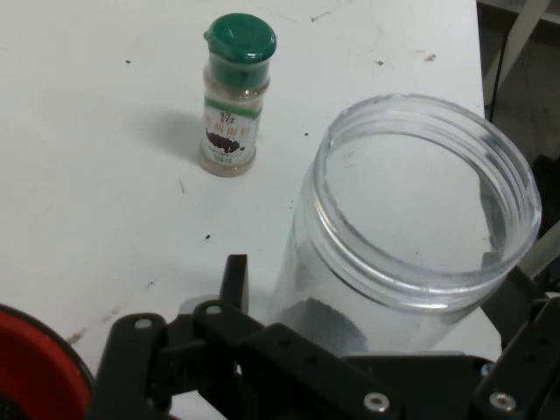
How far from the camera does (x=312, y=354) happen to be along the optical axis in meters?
0.110

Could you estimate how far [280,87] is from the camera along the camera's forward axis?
40.9cm

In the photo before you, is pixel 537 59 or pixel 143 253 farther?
pixel 537 59

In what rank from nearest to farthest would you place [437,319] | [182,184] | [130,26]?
[437,319] → [182,184] → [130,26]

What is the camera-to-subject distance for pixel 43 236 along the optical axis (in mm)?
315

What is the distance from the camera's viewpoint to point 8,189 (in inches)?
12.94

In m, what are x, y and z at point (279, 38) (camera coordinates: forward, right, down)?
(0.440, -0.001, -0.141)

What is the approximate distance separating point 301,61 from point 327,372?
0.359m

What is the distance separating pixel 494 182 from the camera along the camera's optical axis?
6.23 inches

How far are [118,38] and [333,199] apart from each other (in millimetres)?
336

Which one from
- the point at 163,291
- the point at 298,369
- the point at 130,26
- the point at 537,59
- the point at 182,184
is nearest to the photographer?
the point at 298,369

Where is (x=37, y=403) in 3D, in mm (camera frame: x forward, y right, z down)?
(244, -111, 89)

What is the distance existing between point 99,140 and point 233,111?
4.28 inches

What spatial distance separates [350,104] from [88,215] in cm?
20.9

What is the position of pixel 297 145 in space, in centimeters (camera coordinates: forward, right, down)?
(38.0, 1.2, -4.6)

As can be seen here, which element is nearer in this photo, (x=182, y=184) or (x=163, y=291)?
(x=163, y=291)

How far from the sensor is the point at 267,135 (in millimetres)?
382

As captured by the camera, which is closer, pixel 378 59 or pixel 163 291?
pixel 163 291

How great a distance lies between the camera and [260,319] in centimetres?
30.5

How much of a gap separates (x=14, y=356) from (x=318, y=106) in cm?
26.6

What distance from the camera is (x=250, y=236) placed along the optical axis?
0.334m

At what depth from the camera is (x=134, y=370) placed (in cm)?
11.1

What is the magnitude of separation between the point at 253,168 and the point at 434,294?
24.1 cm
